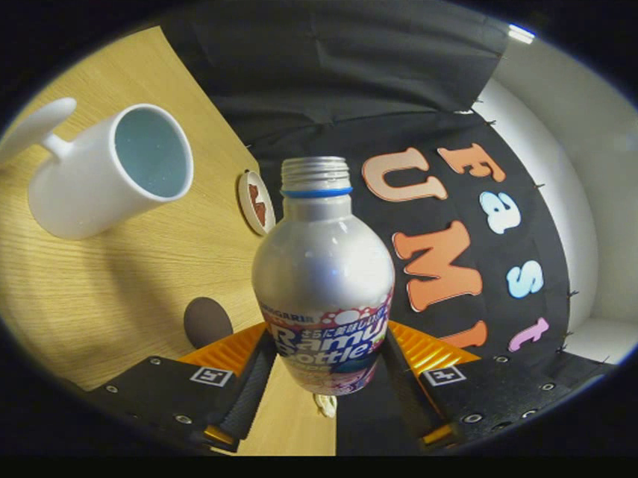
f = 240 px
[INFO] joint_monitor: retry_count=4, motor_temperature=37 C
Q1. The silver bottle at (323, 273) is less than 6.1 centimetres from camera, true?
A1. no

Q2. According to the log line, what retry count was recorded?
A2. 4 retries

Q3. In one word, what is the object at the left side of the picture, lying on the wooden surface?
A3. Mug

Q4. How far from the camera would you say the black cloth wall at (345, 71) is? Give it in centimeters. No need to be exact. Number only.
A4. 64

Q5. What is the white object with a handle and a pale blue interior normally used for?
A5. It is normally used for drinking beverages.

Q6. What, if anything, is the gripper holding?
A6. A silver metal bottle

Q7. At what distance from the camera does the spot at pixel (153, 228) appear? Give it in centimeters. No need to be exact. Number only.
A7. 20

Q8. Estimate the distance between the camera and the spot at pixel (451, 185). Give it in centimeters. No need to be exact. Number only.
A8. 81

